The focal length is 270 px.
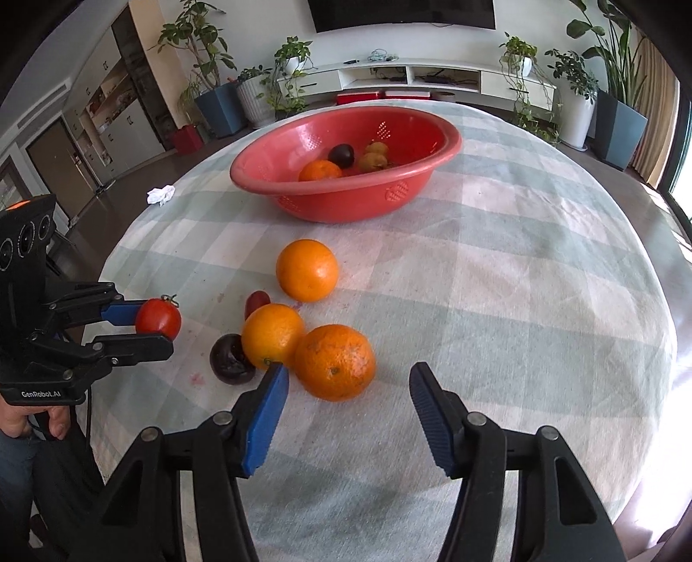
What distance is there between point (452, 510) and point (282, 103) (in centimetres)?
241.3

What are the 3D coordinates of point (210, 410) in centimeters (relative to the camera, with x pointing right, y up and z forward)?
(-8.4, -6.8, 13.8)

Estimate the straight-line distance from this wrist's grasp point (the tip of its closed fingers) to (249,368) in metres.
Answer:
0.055

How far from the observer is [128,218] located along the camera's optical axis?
5.340ft

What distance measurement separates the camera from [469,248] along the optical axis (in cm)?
17.0

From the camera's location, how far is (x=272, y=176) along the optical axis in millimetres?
231

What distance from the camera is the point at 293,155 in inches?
9.88

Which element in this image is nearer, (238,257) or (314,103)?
(238,257)

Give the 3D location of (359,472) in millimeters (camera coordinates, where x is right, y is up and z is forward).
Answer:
(6, -82, 107)

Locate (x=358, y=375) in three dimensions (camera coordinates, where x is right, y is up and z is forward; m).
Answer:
(0.005, -0.034, 0.115)

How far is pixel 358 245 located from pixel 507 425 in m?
0.151

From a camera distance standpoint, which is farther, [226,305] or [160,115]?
[160,115]

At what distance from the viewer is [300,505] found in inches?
3.93

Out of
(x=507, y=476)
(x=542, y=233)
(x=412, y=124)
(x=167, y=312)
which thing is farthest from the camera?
(x=412, y=124)

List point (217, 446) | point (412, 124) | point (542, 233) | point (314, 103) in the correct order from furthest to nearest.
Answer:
1. point (314, 103)
2. point (412, 124)
3. point (542, 233)
4. point (217, 446)

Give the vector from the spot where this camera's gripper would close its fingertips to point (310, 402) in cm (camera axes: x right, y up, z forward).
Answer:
(-2.0, -1.8, 0.4)

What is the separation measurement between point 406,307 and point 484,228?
0.312ft

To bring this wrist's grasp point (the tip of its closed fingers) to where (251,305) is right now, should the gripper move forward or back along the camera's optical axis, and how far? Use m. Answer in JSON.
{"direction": "forward", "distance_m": 0.031}

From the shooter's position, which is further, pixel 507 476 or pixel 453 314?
pixel 453 314

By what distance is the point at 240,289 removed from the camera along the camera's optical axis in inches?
7.46

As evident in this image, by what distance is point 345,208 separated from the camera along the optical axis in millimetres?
171

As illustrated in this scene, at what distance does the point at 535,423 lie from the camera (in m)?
0.100

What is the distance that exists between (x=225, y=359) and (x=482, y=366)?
13.9 cm

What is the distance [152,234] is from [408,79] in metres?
1.936

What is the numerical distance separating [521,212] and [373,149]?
0.155m

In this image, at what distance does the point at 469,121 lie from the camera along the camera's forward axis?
1.025 feet

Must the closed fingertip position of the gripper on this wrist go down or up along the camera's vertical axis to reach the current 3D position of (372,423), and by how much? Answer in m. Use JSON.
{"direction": "down", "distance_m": 0.025}
